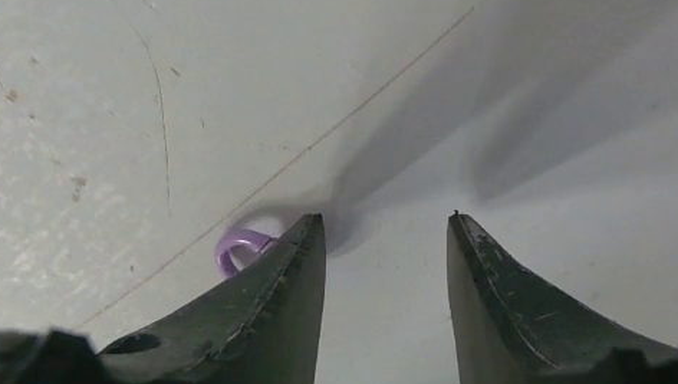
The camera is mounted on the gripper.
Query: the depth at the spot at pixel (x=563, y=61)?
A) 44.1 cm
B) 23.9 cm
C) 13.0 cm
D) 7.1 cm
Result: C)
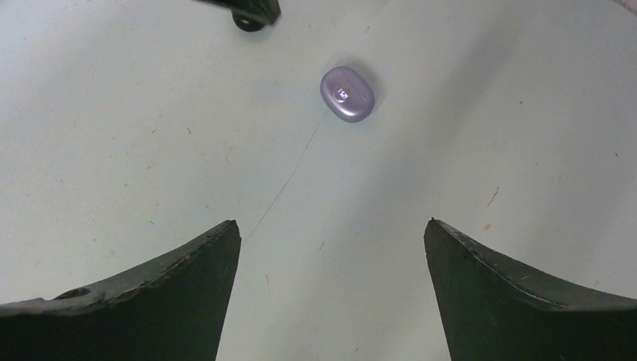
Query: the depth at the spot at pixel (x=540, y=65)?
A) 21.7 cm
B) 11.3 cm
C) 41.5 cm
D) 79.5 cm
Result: C)
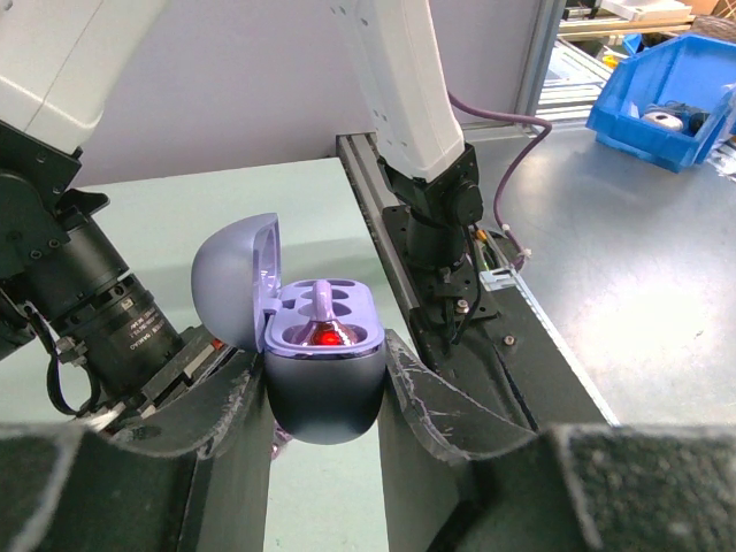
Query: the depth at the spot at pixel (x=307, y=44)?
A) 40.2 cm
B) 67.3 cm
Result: B)
